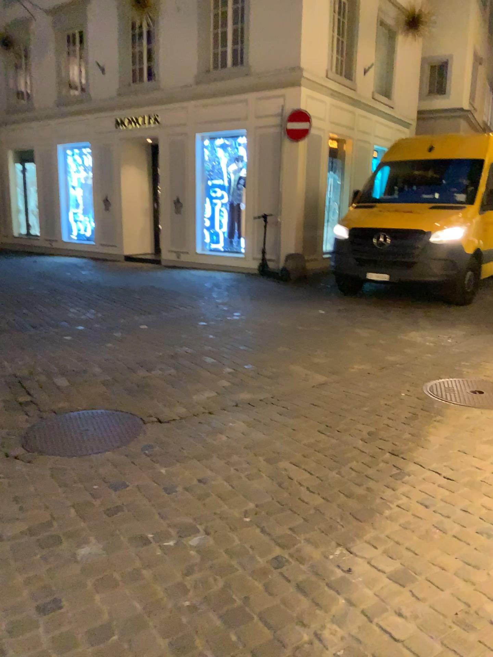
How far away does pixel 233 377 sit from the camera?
439cm

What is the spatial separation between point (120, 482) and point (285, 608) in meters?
1.18

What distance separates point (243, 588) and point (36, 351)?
3618mm

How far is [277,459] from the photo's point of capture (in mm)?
2953

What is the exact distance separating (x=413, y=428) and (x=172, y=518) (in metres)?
1.68

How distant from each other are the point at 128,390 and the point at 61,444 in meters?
0.93

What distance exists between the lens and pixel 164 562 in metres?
2.08

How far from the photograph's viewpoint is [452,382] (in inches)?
168

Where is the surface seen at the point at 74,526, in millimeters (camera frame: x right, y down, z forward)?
(-732, 878, 2330)

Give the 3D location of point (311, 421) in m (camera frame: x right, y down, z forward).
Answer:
(0.42, 0.64, 3.50)

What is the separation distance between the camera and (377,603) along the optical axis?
185cm

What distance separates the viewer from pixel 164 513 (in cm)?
243

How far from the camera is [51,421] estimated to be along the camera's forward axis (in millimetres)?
3535

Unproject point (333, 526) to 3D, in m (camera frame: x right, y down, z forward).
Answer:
(0.38, 0.87, 2.31)

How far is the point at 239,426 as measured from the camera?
343cm

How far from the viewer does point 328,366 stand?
15.4 feet

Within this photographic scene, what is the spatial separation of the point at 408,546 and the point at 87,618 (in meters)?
1.23

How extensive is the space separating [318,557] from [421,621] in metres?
0.45
